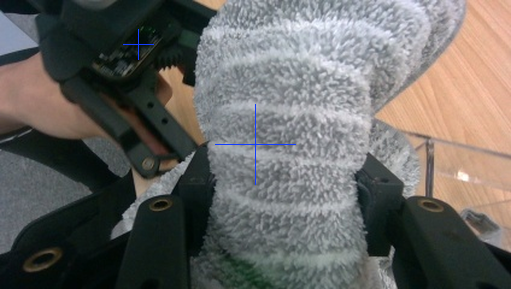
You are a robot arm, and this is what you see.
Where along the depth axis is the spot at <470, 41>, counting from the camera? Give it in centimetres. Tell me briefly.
Close to 29.7 centimeters.
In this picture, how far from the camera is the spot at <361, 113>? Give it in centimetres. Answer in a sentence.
Its depth is about 6.8 centimeters.
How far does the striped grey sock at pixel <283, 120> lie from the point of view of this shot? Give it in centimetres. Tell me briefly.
Looks like 6.4 centimeters.
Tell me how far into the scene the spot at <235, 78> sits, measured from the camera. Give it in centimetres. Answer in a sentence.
Its depth is about 7.1 centimeters.
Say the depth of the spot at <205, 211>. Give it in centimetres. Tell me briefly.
Looks like 7.1 centimeters.
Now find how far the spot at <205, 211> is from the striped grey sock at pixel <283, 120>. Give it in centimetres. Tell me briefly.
Roughly 3.2 centimeters.
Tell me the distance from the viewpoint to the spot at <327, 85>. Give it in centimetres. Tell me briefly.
Maybe 6.3 centimeters.
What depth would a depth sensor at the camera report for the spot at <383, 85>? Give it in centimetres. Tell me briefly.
About 6.8 centimeters.
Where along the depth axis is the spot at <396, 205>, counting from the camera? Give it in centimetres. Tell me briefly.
7.0 centimeters, roughly.
